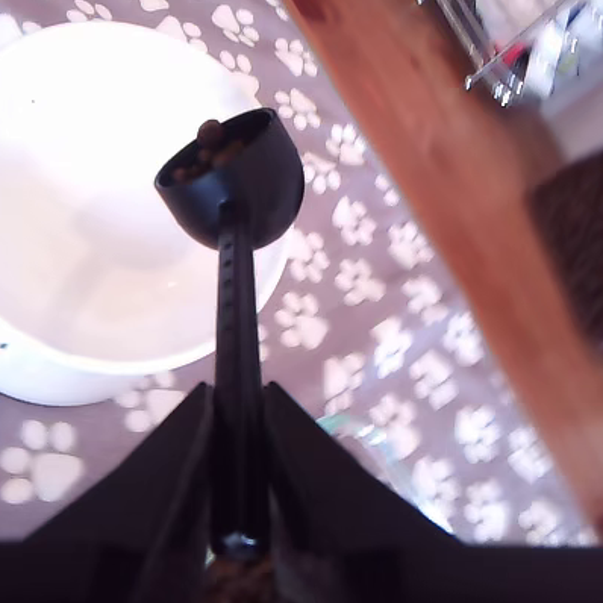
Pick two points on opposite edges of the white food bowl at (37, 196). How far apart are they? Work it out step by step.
Real size: about 14.5 cm
Opposite edges: (39, 403), (108, 23)
Apparent size = sqrt((108 - 39)^2 + (403 - 23)^2) = 386 px
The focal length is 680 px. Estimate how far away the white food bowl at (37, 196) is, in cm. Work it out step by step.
Distance = focal length * real size / apparent size = 680 * 14.5 / 386 = 25.5 cm
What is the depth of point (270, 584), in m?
0.239
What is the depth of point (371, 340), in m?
0.370
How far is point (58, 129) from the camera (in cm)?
26.5
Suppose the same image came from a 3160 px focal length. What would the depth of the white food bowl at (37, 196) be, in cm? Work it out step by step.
Distance = focal length * real size / apparent size = 3160 * 14.5 / 386 = 118.7 cm
